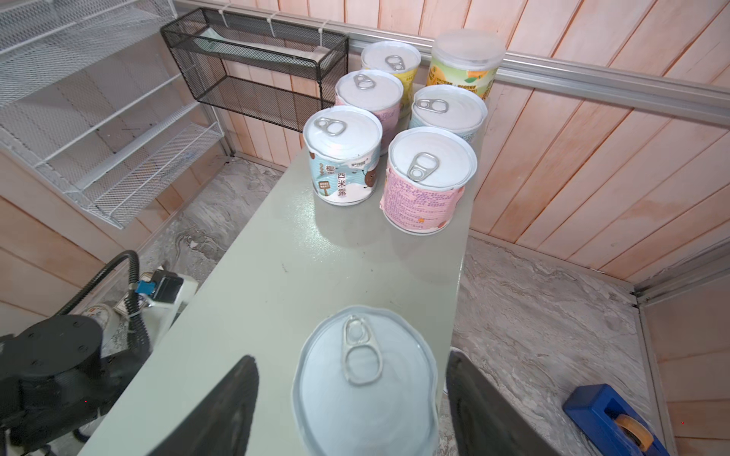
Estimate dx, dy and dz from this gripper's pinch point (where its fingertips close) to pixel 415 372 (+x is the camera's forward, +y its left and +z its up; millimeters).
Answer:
(37, -36, -22)

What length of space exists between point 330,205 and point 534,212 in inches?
21.88

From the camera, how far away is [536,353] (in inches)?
20.04

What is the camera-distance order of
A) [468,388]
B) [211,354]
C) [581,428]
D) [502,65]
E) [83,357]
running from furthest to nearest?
[581,428], [502,65], [83,357], [211,354], [468,388]

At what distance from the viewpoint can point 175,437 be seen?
2.40 inches

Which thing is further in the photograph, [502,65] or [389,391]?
[502,65]

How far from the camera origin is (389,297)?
21.6cm

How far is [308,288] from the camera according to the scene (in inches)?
8.74

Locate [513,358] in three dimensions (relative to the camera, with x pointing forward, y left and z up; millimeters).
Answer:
(504, -331, -251)

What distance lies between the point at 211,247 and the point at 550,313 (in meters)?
0.81

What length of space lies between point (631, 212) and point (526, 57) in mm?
381

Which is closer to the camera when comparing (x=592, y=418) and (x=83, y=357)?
(x=83, y=357)

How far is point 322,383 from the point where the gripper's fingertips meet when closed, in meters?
0.04

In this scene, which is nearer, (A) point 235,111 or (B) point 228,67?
(A) point 235,111

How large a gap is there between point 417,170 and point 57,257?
78.3 centimetres

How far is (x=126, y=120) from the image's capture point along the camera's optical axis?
579mm

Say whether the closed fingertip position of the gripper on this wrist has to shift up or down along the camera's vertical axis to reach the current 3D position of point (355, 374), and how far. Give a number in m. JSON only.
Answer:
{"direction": "down", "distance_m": 0.023}

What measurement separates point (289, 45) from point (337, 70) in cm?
12.8

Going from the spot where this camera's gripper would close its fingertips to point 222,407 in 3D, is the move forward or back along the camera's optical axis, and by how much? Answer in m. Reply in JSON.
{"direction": "back", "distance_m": 0.025}

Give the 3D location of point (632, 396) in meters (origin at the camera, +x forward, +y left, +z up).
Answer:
(0.468, -0.524, -0.297)

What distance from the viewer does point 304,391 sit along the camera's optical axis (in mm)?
129

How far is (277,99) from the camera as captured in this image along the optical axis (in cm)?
57.2

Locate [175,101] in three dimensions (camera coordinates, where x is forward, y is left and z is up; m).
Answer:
(0.662, 0.444, 0.299)

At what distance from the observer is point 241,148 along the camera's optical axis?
0.86 m

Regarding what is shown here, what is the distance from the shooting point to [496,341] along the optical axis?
523mm

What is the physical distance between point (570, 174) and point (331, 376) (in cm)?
60.7

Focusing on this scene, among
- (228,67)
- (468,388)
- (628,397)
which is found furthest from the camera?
(228,67)
